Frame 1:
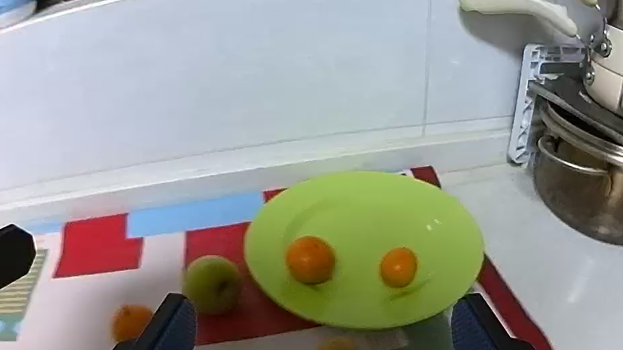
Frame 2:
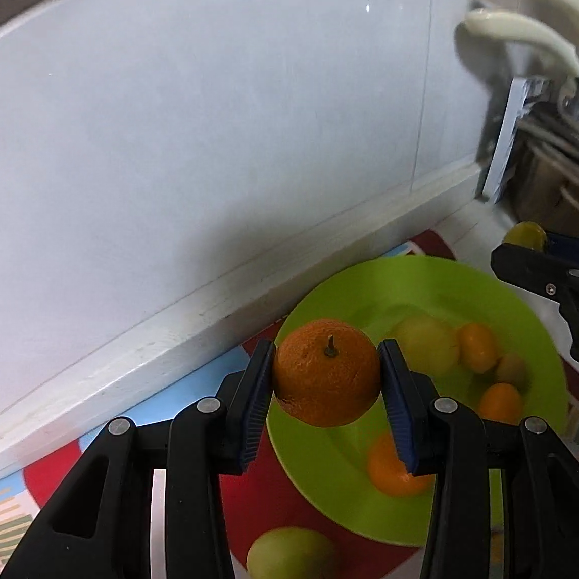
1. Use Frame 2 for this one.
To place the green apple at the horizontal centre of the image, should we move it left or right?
Left.
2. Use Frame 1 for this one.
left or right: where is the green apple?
Left.
